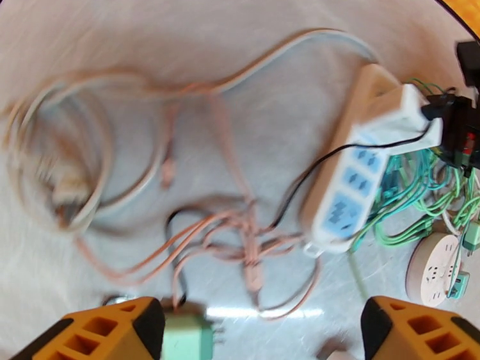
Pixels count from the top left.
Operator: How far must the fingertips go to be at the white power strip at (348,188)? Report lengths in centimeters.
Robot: approx. 15 centimeters
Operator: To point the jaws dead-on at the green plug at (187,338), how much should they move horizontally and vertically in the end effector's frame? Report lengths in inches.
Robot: left: 2 inches; down: 4 inches
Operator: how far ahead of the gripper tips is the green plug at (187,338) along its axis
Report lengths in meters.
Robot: approx. 0.04 meters
